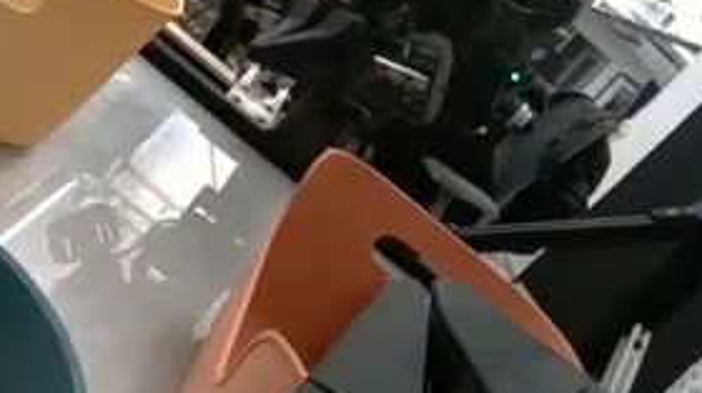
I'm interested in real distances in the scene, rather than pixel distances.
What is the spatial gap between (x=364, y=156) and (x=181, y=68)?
0.623 ft

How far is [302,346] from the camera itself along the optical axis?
494 mm

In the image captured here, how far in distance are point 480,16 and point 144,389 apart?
0.376 meters

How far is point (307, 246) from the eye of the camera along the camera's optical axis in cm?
46.7

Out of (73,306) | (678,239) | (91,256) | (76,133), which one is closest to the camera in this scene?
(73,306)

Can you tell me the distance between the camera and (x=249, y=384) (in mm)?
244

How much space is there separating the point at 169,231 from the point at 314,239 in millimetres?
105

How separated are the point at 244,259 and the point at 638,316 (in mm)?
452

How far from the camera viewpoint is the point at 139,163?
0.559m

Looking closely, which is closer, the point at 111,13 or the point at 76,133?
the point at 111,13

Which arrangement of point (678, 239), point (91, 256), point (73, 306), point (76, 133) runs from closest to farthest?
point (73, 306) < point (91, 256) < point (76, 133) < point (678, 239)

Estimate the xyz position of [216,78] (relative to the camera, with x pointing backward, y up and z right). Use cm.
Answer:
(-81.0, 11.8, -13.4)

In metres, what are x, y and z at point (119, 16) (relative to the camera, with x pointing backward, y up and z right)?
(-0.411, 0.092, -0.118)

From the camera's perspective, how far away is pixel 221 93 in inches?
30.08

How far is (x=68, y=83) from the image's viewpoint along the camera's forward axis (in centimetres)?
43.5

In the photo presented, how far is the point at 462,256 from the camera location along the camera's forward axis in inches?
19.15

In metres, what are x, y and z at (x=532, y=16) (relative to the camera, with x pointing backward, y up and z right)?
(-0.606, 0.136, 0.136)

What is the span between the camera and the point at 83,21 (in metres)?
0.409

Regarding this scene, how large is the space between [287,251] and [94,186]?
0.421 ft

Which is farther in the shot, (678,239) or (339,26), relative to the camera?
(678,239)

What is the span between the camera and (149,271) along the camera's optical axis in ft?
1.504

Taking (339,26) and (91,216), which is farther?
(339,26)

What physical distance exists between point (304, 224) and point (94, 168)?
0.488 ft
